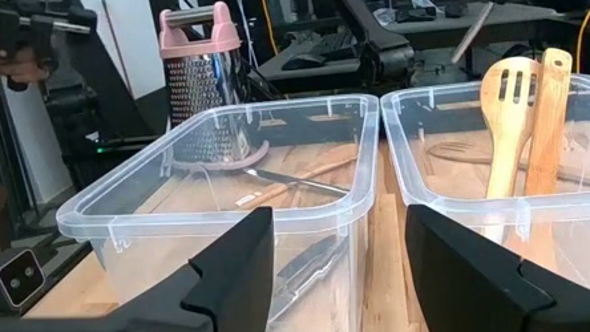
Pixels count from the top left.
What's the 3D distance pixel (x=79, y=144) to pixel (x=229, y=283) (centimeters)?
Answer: 96.6cm
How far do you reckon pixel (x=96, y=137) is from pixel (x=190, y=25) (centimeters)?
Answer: 40.1cm
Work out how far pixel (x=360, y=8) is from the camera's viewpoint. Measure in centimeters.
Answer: 74.8cm
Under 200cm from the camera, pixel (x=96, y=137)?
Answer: Yes
